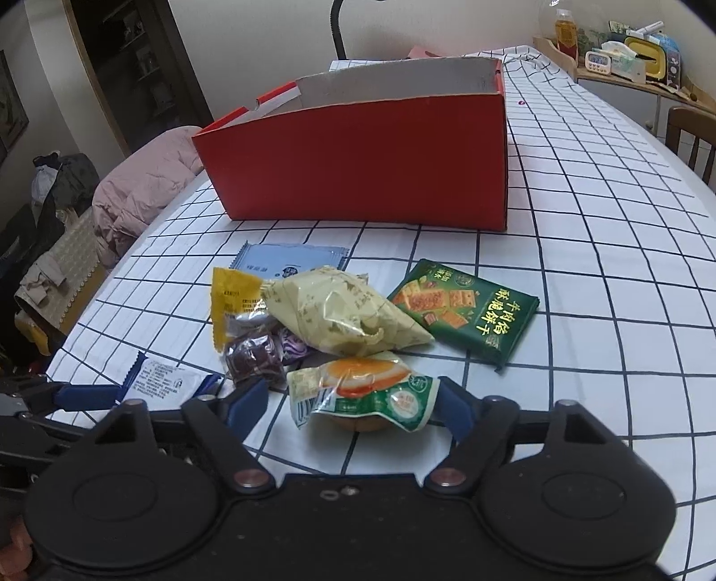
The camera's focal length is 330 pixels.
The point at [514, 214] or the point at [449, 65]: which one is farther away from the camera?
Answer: The point at [449, 65].
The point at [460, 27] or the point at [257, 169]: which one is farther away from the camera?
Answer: The point at [460, 27].
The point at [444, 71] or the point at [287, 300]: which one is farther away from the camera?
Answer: The point at [444, 71].
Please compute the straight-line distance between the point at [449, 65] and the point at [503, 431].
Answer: 0.398m.
